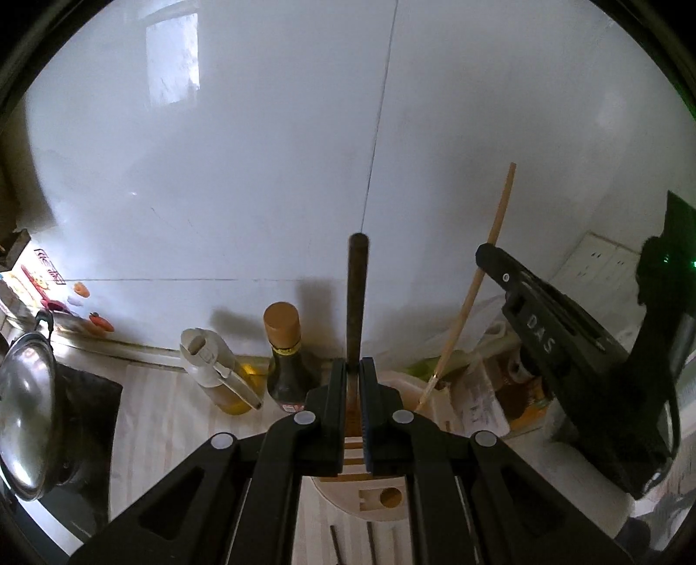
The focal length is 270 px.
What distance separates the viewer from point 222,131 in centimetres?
13.8

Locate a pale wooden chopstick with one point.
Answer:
(473, 291)

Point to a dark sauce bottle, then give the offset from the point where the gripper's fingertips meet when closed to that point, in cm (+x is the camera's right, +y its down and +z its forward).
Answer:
[285,352], offset (-6.2, 2.1, 12.2)

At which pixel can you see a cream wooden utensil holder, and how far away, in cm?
(348, 504), 16.5 cm

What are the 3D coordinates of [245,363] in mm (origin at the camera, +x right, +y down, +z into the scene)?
(-167, 107, 396)

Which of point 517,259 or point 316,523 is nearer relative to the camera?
point 517,259

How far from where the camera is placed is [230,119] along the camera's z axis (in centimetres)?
13.2

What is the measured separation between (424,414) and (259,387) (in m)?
0.286

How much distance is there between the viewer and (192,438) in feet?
1.101

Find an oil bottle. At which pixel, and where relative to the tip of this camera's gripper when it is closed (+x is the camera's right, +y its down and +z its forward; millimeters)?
(217, 373), offset (-151, 54, 140)

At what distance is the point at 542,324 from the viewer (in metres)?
0.075

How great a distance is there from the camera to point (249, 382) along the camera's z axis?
0.377 m

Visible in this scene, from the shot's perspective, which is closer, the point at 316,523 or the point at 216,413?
the point at 316,523

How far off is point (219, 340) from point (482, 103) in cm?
34.0

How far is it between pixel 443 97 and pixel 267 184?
5.40 inches

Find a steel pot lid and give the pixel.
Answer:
[26, 426]

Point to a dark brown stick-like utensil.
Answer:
[357,296]

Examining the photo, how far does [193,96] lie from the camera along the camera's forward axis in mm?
112

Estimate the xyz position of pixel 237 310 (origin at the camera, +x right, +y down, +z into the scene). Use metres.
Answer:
(-0.133, 0.017, 0.299)

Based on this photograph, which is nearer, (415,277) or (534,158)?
(534,158)

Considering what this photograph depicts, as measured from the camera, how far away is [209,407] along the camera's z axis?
0.374m

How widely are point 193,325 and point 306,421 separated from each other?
0.321 meters

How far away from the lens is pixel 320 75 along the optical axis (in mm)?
116
